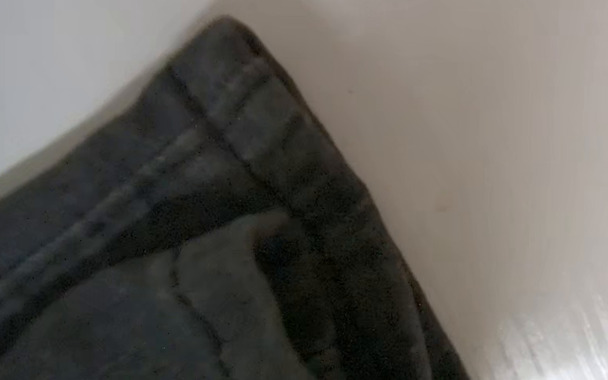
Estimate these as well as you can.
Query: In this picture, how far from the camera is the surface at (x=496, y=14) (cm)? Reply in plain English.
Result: The camera sees the surface at (x=496, y=14) at a depth of 10.4cm.
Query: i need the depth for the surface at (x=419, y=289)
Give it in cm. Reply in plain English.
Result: The camera is separated from the surface at (x=419, y=289) by 10.8cm.
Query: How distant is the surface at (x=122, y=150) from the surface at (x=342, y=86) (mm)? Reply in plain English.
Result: Going straight from the surface at (x=342, y=86) to the surface at (x=122, y=150) covers 41mm.
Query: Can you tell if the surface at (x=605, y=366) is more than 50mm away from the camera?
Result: Yes.
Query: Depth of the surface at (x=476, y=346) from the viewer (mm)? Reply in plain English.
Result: The z-distance from the camera to the surface at (x=476, y=346) is 109mm.
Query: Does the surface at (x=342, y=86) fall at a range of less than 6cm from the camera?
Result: No.
